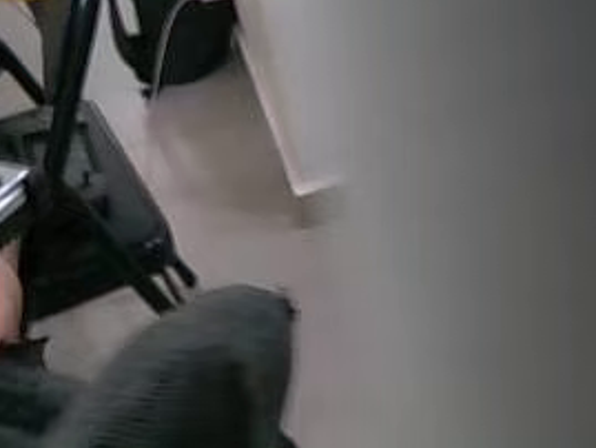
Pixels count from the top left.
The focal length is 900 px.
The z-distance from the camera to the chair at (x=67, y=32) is eighty centimetres.
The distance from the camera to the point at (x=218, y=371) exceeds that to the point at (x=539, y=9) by two centimetres.
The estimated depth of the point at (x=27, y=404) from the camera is eighteen centimetres.
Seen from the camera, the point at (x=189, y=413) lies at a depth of eight centimetres.
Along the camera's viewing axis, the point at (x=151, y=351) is eight centimetres out.
